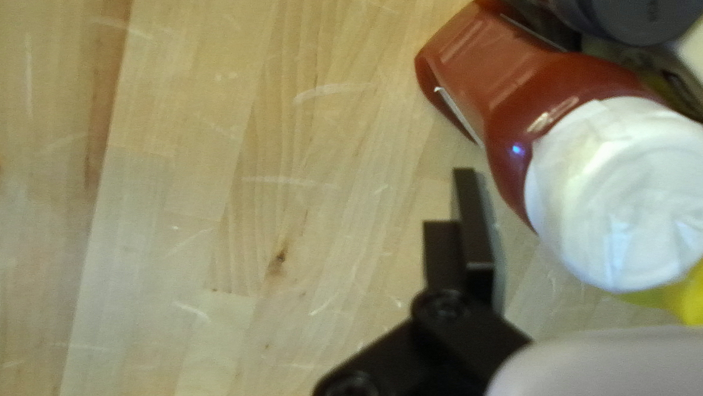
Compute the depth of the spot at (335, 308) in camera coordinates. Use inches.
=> Close to 13.6in.
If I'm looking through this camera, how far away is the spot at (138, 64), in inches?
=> Roughly 10.8in.
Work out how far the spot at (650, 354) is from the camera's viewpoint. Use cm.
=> I'd estimate 8.6cm.
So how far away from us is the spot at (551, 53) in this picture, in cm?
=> Roughly 19.1cm from the viewpoint.
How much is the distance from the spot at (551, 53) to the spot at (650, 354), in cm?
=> Close to 12.7cm.
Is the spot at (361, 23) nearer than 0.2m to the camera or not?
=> no
